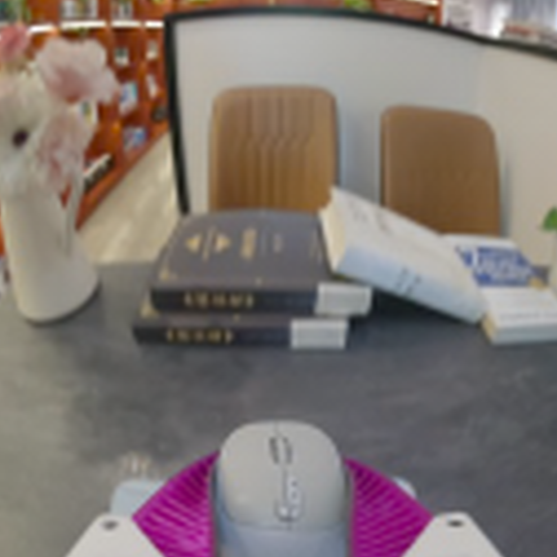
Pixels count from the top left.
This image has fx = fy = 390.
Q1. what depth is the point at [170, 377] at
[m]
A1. The point at [170, 377] sits about 0.381 metres away.

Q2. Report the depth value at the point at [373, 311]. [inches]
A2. Close to 18.3 inches.

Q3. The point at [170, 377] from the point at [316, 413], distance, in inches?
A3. Roughly 6.1 inches.

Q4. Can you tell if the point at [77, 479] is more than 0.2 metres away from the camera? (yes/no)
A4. Yes

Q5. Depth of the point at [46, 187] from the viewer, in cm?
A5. I'd estimate 32.9 centimetres.

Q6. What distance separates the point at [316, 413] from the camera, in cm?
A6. The point at [316, 413] sits about 34.7 centimetres away.

